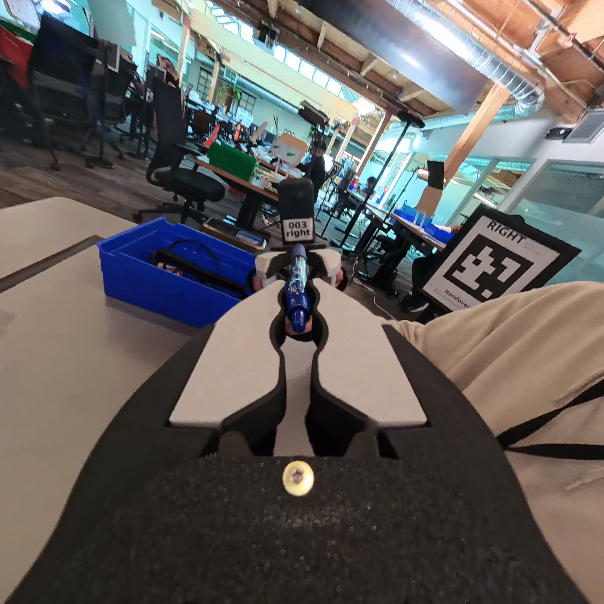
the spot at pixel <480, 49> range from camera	109.9 in
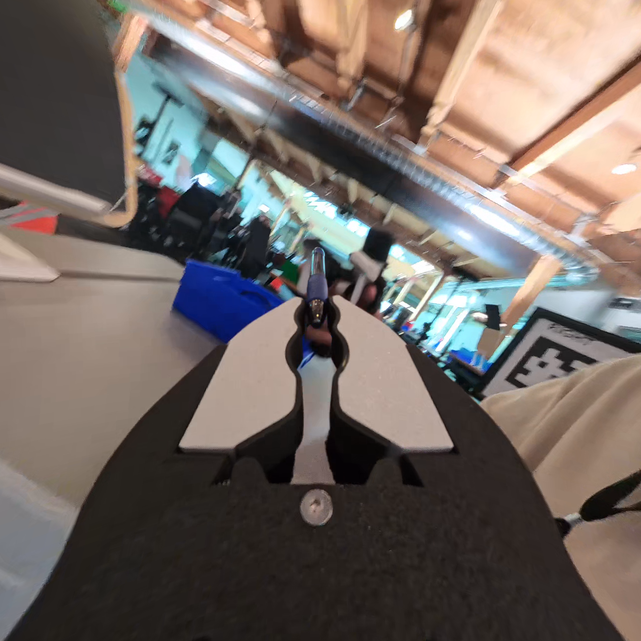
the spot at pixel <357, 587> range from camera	1.6 in
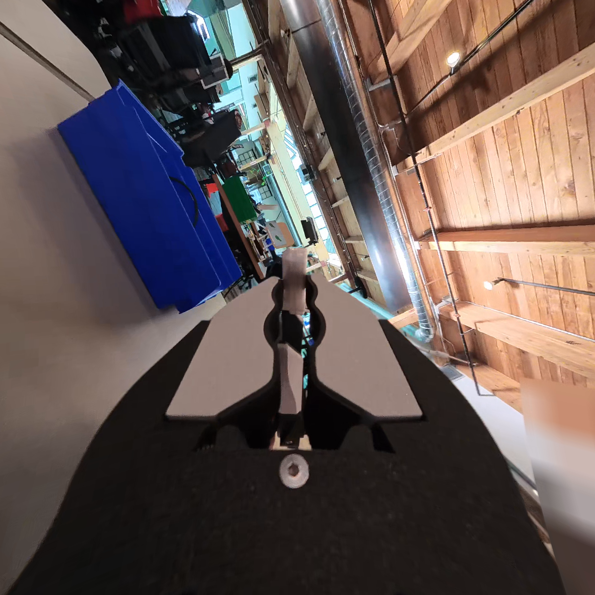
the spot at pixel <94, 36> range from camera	89.5 in
